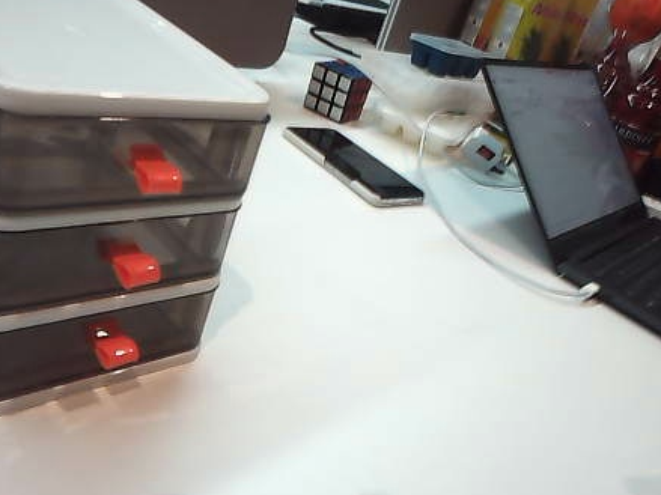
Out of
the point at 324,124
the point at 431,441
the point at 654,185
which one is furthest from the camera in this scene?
the point at 654,185

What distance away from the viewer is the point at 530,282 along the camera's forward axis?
61.6 cm

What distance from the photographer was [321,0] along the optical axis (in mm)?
1383

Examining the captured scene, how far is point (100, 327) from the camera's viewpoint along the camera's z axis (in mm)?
331

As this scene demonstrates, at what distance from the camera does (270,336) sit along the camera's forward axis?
0.43 meters

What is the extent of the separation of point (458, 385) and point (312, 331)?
10.2 centimetres

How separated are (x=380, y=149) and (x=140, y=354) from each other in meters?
0.51

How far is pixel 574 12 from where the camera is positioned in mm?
1001

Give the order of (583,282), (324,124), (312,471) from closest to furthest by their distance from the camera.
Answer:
(312,471)
(583,282)
(324,124)

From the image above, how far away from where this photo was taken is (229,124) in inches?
12.30

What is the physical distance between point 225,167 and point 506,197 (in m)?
0.55

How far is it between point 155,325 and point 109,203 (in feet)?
0.28

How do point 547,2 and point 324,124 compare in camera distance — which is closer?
point 324,124

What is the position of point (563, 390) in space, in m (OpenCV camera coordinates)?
(0.164, 0.100, 0.478)

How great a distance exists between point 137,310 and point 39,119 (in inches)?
4.66

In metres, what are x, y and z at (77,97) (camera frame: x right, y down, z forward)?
(-0.094, -0.056, 0.256)

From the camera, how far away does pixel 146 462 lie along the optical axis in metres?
0.32

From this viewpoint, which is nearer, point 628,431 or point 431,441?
point 431,441

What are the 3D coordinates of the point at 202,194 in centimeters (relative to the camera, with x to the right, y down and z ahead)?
(-6.1, -2.5, 32.4)

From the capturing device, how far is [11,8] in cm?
31.2

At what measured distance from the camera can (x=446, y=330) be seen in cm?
50.0

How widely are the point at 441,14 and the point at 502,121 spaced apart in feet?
1.50

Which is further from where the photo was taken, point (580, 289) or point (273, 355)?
point (580, 289)
